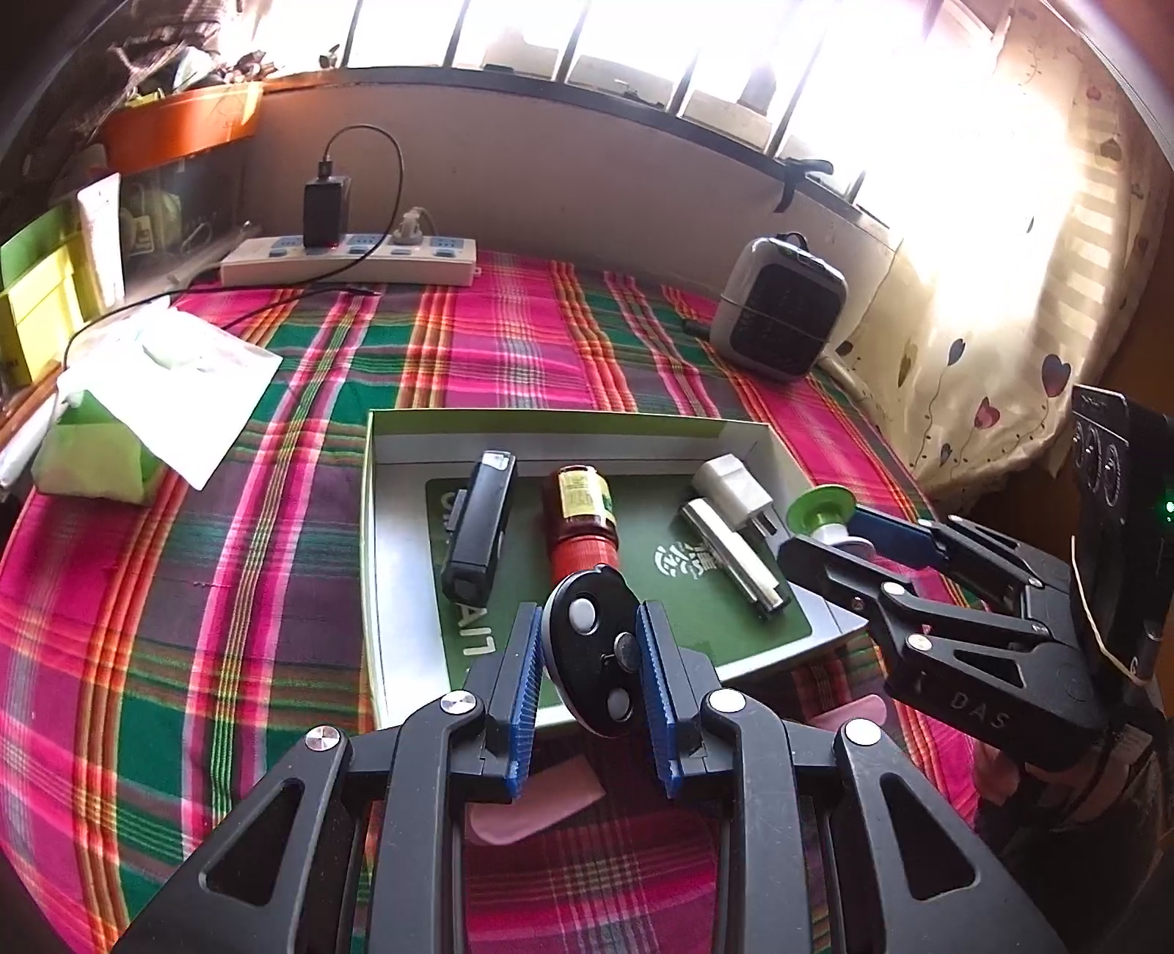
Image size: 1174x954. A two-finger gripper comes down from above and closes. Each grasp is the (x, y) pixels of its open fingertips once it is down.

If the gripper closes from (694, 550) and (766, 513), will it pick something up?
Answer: Yes

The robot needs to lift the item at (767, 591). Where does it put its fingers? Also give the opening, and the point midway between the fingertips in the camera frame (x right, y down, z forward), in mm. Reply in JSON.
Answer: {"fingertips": [[676, 500], [779, 625]], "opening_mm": 90, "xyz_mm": [76, 33, 233]}

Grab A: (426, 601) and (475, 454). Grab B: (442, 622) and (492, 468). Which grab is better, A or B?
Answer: B

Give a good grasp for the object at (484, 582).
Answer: [[428, 527], [522, 547]]

